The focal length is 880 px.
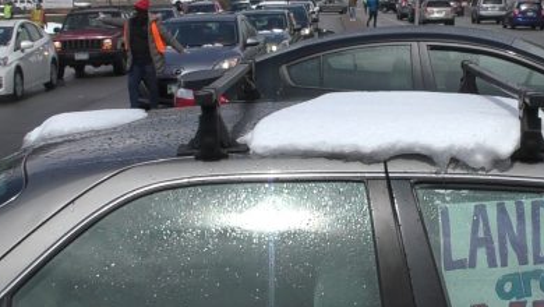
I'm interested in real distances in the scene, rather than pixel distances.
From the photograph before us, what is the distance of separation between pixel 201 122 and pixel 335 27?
40.9m

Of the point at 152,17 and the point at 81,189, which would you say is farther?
the point at 152,17

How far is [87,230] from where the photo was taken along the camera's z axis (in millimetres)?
2123

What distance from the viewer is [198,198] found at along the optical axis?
7.04 ft

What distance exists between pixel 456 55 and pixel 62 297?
522 cm

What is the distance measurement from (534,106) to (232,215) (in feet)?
2.66

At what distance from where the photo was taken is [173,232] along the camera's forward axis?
7.03ft

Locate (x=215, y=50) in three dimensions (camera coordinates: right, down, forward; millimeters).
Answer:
(-892, -1628, 14074)

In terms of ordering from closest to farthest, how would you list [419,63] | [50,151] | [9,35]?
[50,151] → [419,63] → [9,35]

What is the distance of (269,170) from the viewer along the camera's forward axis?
214cm

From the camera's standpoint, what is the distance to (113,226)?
2.14 metres

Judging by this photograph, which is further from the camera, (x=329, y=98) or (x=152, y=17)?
(x=152, y=17)

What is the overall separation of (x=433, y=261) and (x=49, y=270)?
89 centimetres

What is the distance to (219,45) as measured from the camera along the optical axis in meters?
14.8

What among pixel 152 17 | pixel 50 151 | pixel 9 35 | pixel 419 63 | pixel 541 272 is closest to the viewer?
pixel 541 272

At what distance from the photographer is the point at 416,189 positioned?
6.84 ft

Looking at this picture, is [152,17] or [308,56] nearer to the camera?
[308,56]

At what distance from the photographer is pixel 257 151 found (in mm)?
2191

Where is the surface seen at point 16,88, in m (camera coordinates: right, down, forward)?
(-5.16, -1.32, 18.29)

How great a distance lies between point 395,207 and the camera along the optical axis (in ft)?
6.77

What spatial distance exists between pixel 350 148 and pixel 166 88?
11.6 metres

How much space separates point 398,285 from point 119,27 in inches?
880

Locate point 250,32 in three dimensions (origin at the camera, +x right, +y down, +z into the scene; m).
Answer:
(-0.39, -2.21, 16.17)
